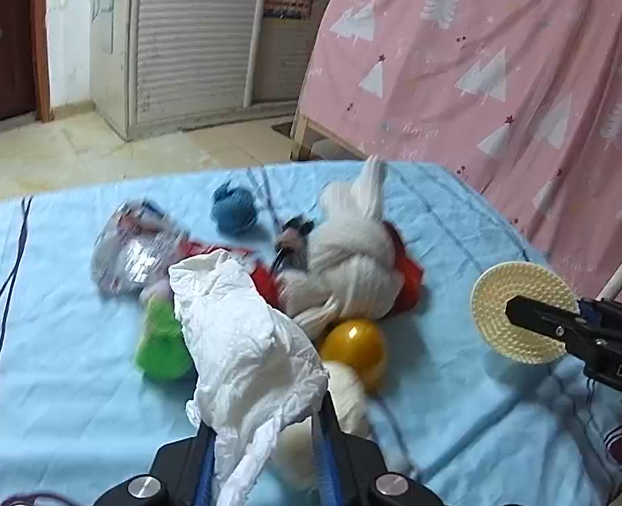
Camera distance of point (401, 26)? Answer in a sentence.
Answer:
It's 1.5 m away.
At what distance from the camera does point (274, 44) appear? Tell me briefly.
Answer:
Somewhere near 2.2 m.
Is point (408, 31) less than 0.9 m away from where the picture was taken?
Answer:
no
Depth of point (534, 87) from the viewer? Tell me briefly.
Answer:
Maybe 1.2 m.
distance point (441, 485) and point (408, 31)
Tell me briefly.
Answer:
Somewhere around 1.7 m.
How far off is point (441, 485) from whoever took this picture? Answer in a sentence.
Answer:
It's 0.2 m away.
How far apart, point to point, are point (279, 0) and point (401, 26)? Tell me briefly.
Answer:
About 1.0 m apart.
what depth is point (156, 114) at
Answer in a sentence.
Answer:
The depth is 2.0 m.
